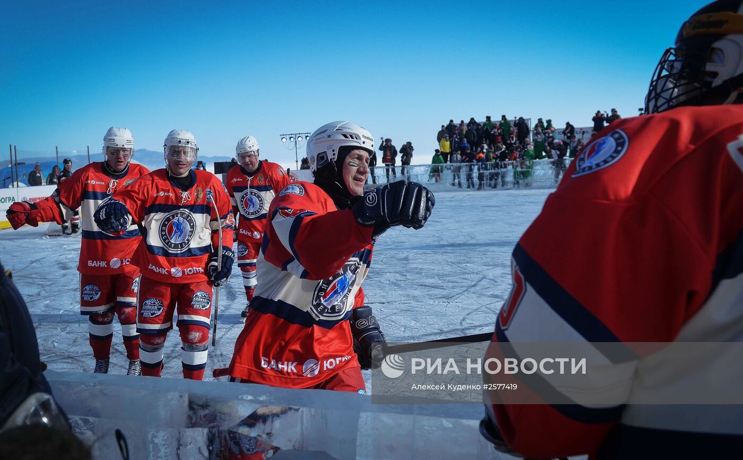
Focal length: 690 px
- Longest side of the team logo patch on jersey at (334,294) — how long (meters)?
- I'd put the team logo patch on jersey at (334,294) at 0.27 m.
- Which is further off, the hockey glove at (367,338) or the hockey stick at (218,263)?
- Probably the hockey stick.
